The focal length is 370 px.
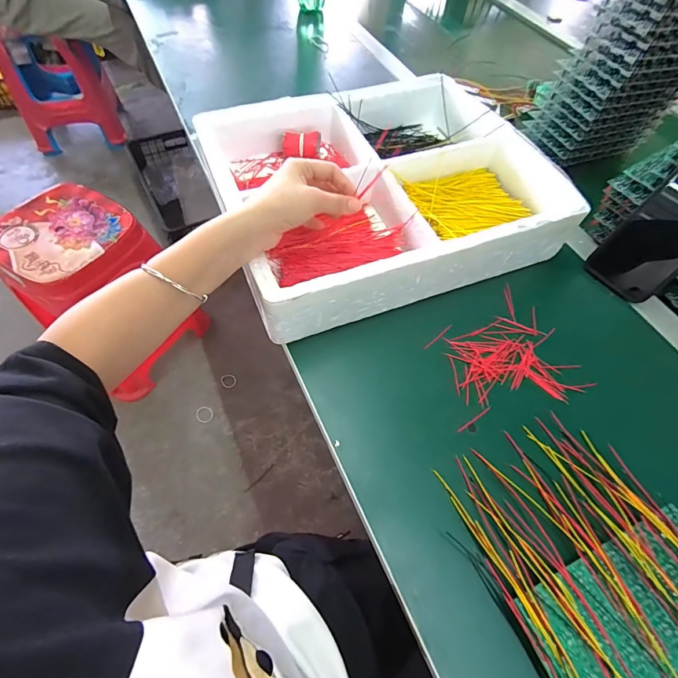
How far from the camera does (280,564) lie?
0.428m

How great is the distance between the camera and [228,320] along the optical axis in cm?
125.4

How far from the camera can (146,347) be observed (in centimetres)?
31.9

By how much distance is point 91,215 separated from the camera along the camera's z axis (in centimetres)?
88.3

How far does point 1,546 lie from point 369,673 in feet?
1.209

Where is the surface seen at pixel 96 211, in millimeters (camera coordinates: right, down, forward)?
(-586, -308, 889)

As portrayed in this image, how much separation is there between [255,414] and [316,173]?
0.902 metres

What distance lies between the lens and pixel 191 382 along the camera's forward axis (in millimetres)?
1150

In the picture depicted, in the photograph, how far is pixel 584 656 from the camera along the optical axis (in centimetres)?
26.7

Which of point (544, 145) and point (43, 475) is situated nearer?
point (43, 475)

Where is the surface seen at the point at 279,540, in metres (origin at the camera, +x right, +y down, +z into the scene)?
(-0.080, 0.267, 0.488)

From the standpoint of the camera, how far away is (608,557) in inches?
11.81

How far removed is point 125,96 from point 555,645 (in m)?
2.545

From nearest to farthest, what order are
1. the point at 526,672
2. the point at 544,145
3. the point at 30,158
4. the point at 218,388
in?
the point at 526,672 → the point at 544,145 → the point at 218,388 → the point at 30,158

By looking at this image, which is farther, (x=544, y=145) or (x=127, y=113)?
(x=127, y=113)

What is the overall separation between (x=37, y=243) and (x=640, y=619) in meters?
1.148

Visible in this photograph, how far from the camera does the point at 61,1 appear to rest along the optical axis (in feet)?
4.202

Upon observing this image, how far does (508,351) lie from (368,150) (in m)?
0.298

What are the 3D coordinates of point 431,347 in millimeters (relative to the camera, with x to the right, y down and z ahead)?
(99, 10, 410)

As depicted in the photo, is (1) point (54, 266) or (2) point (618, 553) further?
(1) point (54, 266)

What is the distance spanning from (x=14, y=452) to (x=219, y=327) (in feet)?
3.603

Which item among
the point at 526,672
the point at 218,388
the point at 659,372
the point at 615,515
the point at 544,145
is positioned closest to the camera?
the point at 526,672

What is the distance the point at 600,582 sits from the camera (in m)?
0.290
